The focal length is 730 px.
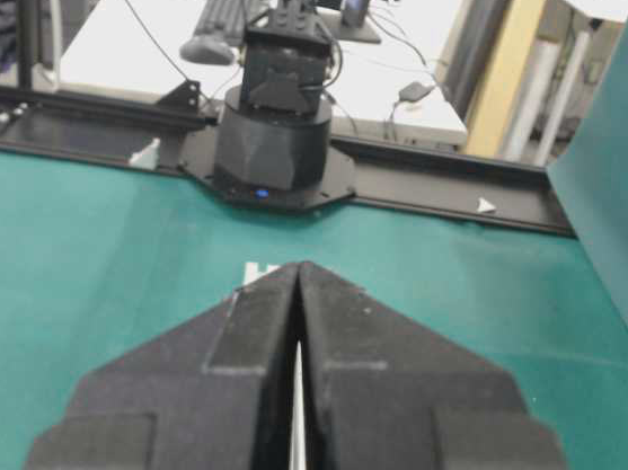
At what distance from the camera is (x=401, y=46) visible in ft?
5.221

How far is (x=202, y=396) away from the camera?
0.078 m

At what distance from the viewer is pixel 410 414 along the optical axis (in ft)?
0.251

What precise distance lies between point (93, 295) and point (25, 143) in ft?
0.941

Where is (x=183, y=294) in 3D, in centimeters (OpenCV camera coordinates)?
(-11.5, 5.2, 64.0)

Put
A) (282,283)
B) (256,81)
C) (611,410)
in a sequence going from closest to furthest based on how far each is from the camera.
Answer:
(282,283) → (611,410) → (256,81)

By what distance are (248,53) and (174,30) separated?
0.717 meters

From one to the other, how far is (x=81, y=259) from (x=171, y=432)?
612mm

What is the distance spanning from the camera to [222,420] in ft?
0.244

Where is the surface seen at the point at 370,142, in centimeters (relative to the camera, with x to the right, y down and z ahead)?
(7.6, -12.4, 98.8)

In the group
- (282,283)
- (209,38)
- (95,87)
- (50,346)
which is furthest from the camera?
(209,38)

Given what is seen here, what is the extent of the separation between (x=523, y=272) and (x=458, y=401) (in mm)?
754

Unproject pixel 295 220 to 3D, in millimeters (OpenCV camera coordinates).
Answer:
(-20, -16, 800)

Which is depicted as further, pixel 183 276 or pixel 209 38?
pixel 209 38

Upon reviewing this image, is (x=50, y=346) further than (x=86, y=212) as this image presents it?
No

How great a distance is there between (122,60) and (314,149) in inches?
20.16

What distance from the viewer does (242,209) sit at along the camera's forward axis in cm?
79.5

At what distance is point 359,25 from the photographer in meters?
1.620

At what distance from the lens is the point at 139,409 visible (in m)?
0.076

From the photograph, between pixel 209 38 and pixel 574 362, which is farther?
pixel 209 38

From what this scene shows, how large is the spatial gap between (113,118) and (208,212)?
250 mm

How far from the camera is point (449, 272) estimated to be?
771 millimetres

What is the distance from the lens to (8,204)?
707 millimetres
